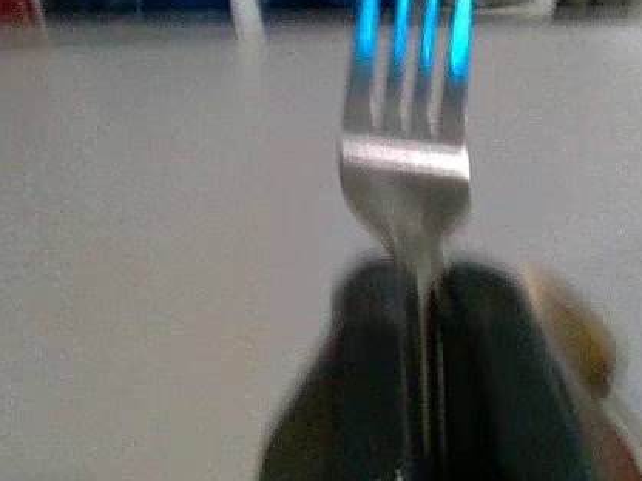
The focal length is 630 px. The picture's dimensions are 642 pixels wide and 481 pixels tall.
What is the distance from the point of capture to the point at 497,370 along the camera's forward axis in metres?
0.065

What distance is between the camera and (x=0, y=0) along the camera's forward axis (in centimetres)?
62.0

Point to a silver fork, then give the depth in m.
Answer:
(405, 161), 0.120 m

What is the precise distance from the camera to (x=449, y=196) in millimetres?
116

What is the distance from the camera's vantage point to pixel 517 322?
2.80 inches

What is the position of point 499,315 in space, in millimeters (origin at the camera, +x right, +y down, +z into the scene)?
(21, 9, 72)

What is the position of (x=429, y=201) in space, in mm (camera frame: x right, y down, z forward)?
(21, -7, 116)

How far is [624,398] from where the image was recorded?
19.3 centimetres

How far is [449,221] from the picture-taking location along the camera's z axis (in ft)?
0.373

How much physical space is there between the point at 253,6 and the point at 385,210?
0.519 m

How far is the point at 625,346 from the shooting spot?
0.690 ft

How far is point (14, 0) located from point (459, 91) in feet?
2.048

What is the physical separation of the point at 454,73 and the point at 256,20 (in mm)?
464

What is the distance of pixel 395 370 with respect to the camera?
0.067 metres
